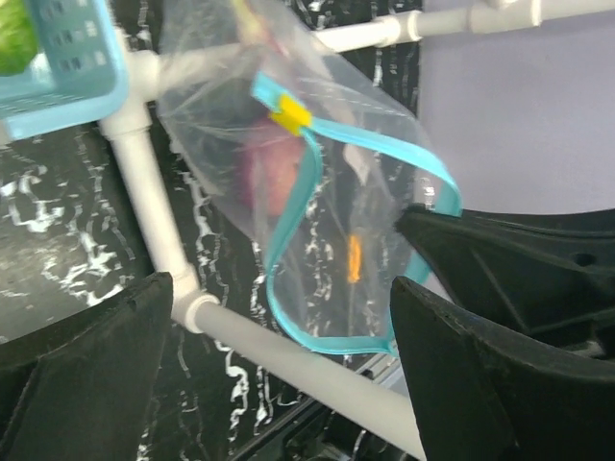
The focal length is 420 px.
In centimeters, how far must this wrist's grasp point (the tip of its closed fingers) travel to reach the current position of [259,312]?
32.0

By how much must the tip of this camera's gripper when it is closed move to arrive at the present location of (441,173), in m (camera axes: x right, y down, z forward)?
(0.070, -0.045, 0.040)

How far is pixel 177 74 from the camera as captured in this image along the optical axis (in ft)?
0.961

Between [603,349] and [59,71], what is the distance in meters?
0.332

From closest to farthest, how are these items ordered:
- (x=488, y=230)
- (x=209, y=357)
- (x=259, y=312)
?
(x=488, y=230)
(x=209, y=357)
(x=259, y=312)

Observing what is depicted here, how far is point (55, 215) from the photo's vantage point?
11.11 inches

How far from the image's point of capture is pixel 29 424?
6.5cm

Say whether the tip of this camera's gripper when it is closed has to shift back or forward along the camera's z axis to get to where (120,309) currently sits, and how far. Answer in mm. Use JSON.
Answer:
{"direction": "back", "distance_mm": 46}

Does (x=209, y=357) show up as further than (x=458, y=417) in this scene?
Yes

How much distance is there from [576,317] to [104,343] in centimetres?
19.3

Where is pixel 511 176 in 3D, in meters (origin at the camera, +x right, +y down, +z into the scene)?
(0.300, -0.080, 0.627)

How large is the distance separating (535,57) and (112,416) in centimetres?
64.3

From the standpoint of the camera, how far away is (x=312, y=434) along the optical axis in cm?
57.0

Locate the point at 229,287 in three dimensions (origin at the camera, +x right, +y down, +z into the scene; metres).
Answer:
(-0.080, 0.058, 0.418)

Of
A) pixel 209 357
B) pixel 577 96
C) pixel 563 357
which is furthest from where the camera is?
pixel 577 96

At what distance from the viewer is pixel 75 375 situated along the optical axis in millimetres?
80

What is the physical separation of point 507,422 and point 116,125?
0.282 metres

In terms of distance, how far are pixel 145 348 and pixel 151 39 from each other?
27.1 centimetres

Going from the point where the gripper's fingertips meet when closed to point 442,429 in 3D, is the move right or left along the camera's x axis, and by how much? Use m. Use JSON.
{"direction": "right", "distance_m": 0.044}

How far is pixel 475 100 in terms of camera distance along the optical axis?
2.063 feet

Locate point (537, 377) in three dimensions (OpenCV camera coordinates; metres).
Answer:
(0.036, 0.023, 0.065)

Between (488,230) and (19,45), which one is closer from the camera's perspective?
(488,230)

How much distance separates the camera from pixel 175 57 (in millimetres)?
296

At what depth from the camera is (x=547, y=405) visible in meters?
0.063

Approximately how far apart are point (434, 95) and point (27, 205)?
588 mm

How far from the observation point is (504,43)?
582mm

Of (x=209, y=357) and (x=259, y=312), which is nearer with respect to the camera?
(x=209, y=357)
